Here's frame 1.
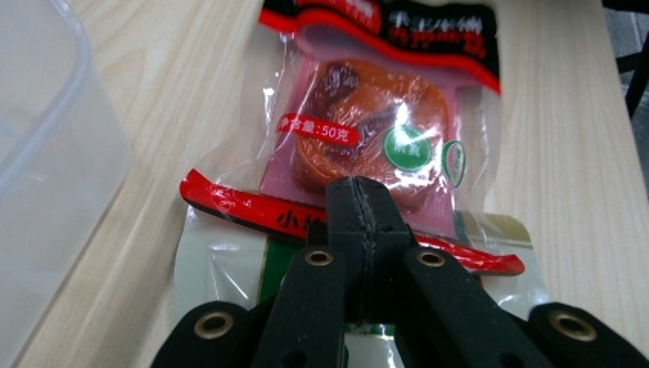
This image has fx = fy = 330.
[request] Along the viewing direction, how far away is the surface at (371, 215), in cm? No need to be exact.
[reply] I'd estimate 8 cm.
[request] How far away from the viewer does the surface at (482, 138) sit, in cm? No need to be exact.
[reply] Its depth is about 15 cm.
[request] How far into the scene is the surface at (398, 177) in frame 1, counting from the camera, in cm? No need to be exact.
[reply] The camera is 10 cm from the surface at (398, 177) in frame 1.
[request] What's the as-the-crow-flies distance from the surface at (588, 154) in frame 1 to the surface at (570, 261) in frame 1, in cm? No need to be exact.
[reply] Just about 6 cm.
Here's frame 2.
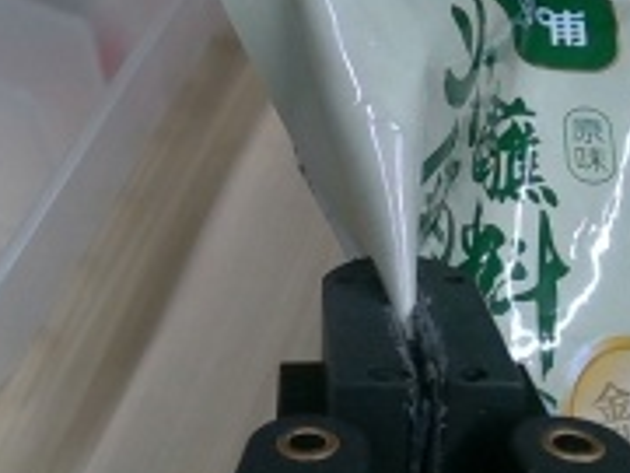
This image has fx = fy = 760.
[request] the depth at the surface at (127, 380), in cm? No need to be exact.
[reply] Somewhere near 20 cm.
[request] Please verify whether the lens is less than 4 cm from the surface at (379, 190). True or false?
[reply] false
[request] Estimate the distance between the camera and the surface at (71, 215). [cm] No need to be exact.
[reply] Roughly 19 cm.
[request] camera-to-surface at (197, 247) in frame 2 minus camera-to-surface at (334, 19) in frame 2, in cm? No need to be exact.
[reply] 13 cm behind.
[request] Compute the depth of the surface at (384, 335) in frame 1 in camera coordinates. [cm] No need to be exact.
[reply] Roughly 9 cm from the viewpoint.
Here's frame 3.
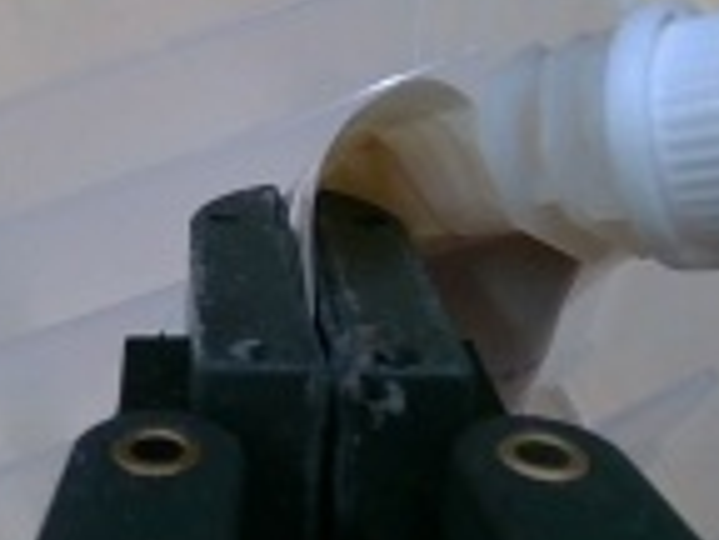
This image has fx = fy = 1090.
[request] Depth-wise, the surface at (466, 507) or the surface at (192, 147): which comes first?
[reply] That's the surface at (466, 507).
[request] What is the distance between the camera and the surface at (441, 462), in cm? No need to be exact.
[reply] 8 cm.
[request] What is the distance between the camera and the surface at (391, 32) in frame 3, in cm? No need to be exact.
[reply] Estimated at 24 cm.
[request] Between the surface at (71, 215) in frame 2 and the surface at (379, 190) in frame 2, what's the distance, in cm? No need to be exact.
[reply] Estimated: 12 cm.
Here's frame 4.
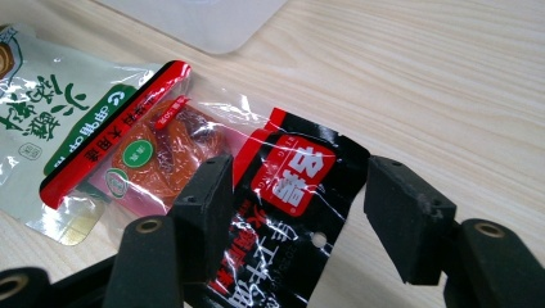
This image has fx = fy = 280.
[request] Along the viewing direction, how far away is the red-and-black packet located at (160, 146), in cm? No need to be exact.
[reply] I'd estimate 15 cm.
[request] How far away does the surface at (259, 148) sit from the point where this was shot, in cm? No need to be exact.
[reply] Around 15 cm.
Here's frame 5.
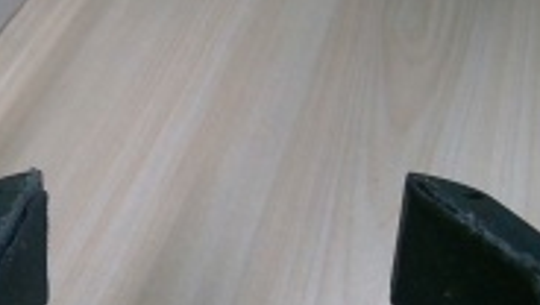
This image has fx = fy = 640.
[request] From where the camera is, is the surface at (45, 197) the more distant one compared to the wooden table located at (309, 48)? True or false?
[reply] false
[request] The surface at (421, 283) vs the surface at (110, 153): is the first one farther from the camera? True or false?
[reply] false
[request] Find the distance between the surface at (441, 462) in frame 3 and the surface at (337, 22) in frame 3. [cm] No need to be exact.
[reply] Roughly 17 cm.
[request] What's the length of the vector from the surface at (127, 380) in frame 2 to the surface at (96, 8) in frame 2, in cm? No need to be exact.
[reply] Approximately 11 cm.
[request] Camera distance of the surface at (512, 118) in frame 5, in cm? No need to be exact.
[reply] I'd say 26 cm.
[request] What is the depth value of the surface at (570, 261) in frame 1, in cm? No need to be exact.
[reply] It's about 13 cm away.
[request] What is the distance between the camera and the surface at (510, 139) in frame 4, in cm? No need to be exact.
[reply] 17 cm, roughly.
